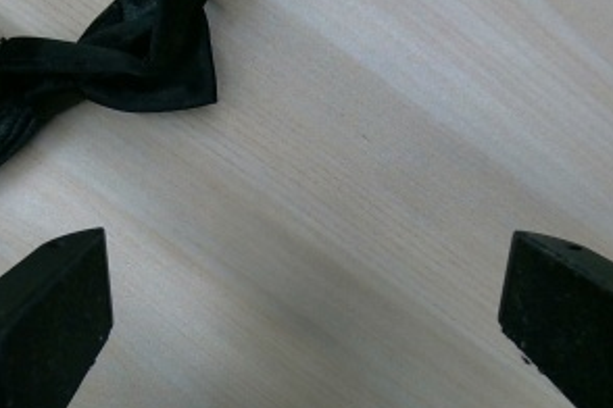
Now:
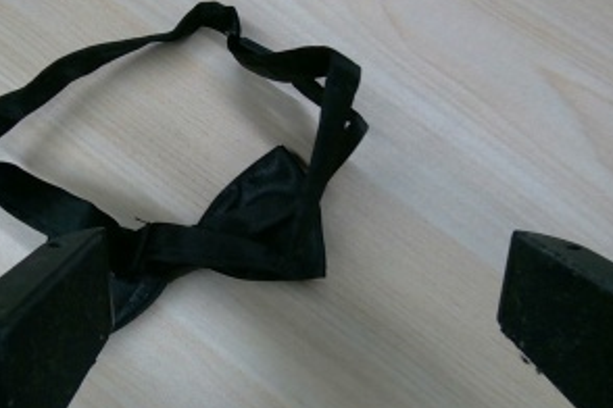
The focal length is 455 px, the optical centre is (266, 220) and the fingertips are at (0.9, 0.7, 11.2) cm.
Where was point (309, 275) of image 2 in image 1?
[198, 104]
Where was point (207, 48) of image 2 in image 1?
out of view
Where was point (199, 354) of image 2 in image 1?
[87, 201]
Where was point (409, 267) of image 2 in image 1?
[315, 97]
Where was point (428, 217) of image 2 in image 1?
[335, 41]
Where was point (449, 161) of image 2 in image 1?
out of view
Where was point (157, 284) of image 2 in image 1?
[27, 117]
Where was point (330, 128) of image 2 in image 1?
out of view
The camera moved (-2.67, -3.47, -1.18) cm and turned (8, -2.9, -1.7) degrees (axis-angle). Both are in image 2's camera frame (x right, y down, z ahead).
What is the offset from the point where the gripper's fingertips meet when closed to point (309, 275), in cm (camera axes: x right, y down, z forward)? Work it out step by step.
Match in image 1: (198, 104)
Lens distortion: small
Corrected for the turn = (198, 104) rotated by (-8, 2.9, 1.7) degrees = (225, 169)
Shift in y = 169 − 275 = -106 px
Pixels from centre = 169 − 220 = -51 px
Depth = (focal length × move down − pixels from centre × move ahead) ÷ shift = (455 × (-3.47) − (-51) × (-1.18)) ÷ (-106) = (-1578.85 − 60.18) ÷ (-106) = -1639.03 ÷ (-106) = 15.5 cm
Right of the camera = (x − centre x) × depth ÷ focal length = (309 − 266) × 15.5 ÷ 455 = 1.5 cm
Down from the camera = (y − centre y) × depth ÷ focal length = (275 − 220) × 15.5 ÷ 455 = 1.9 cm
From the fingertips = (right, down, depth) − fingertips = (1.5, 1.9, 15.5) − (0.9, 0.7, 11.2) = (0.6, 1.2, 4.3) cm
Would closing now pinch that exact spot? no
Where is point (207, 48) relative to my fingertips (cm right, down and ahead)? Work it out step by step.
Match in image 1: out of view, so can't triangulate
Estimated depth ≈ 17.1 cm
Right of the camera = (x − centre x) × depth ÷ focal length = (207 − 266) × 17.1 ÷ 455 = -2.2 cm
Down from the camera = (y − centre y) × depth ÷ focal length = (48 − 220) × 17.1 ÷ 455 = -6.5 cm
From the fingertips = (right, down, depth) − fingertips = (-2.2, -6.5, 17.1) − (0.9, 0.7, 11.2) = (-3.1, -7.2, 5.9) cm
Would closing now pinch that exact spot? no
